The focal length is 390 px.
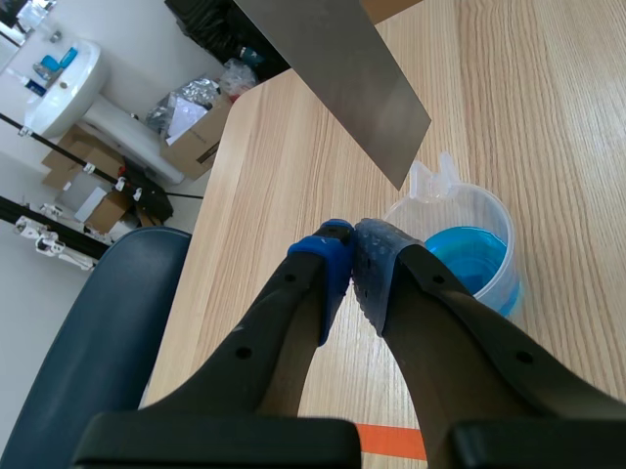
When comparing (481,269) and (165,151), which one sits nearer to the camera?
(481,269)

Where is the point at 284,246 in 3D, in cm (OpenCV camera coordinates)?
(-3.8, 0.6, 45.4)

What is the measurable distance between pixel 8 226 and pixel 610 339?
2.17 metres

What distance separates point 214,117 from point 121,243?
1668mm

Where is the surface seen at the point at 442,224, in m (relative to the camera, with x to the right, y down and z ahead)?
(0.097, -0.013, 0.295)

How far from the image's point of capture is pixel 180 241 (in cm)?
56.7

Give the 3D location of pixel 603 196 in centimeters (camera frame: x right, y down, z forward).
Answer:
(21.4, -3.3, 28.4)

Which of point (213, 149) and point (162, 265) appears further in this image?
point (213, 149)

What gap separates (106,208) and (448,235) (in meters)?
2.14

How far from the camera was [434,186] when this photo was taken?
0.27 metres

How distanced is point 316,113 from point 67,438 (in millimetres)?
526

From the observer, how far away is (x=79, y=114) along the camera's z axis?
1.89 metres

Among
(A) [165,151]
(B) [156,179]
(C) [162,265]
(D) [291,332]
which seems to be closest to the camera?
(D) [291,332]

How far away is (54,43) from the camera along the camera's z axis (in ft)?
6.33

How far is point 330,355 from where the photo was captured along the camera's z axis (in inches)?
13.89

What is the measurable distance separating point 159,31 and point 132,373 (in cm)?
218.5

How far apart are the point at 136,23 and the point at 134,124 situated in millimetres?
527

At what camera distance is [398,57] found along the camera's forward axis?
1.629 feet

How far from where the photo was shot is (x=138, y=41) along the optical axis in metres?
2.10

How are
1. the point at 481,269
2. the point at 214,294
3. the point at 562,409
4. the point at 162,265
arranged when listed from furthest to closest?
the point at 162,265 > the point at 214,294 > the point at 481,269 > the point at 562,409

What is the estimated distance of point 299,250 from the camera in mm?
102

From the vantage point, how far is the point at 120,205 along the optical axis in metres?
2.07

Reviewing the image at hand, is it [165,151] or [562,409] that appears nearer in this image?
[562,409]
